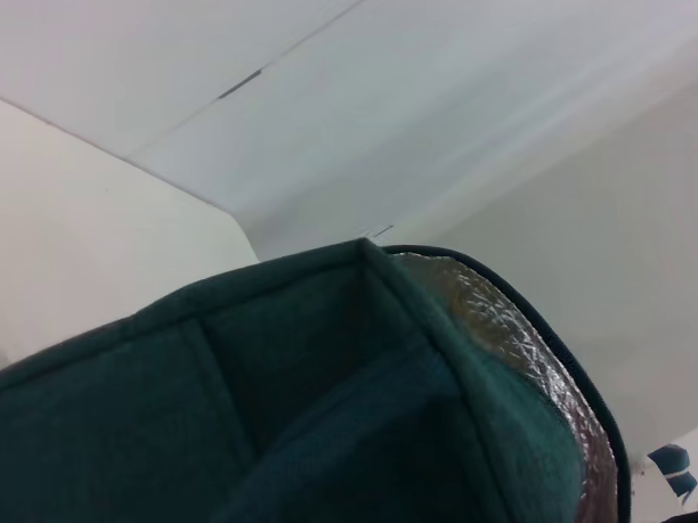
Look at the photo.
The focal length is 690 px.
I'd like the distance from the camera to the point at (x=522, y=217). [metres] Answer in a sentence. From the viewpoint of this photo, the point at (x=522, y=217) is 1.406 metres away.
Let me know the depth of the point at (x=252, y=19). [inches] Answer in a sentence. Looking through the camera, the point at (x=252, y=19) is about 20.5 inches away.
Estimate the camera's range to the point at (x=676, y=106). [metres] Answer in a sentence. Along the camera's viewing axis, the point at (x=676, y=106) is 1.322 metres out.
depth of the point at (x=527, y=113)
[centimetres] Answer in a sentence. The point at (x=527, y=113) is at a depth of 103.5 centimetres.
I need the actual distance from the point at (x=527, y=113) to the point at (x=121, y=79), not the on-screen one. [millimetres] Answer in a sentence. The point at (x=121, y=79) lies at a distance from the point at (x=527, y=113) of about 686 millimetres.
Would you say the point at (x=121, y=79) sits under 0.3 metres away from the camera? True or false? False.
